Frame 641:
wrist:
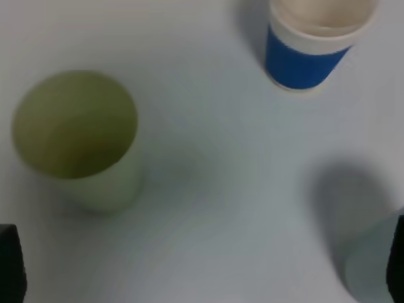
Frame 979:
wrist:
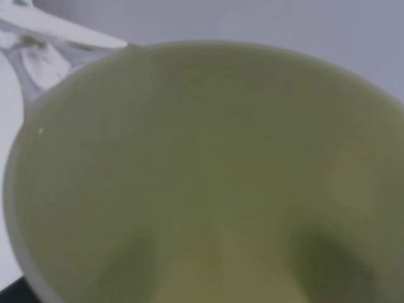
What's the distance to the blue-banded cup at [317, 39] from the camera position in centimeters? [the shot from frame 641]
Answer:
30.1 centimeters.
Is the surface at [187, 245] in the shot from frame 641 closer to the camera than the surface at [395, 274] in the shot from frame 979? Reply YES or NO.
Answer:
NO.
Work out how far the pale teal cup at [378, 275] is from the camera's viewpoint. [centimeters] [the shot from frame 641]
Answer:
26.0 centimeters.
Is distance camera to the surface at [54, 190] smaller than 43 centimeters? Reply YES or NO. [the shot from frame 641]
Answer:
YES.
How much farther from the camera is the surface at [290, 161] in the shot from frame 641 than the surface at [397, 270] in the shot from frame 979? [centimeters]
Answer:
26.3 centimeters.
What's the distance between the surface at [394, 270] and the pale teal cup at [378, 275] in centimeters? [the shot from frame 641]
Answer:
15.4 centimeters.
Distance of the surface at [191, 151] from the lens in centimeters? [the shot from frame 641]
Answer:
35.7 centimeters.
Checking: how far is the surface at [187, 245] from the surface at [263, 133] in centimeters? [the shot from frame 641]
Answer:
11.5 centimeters.
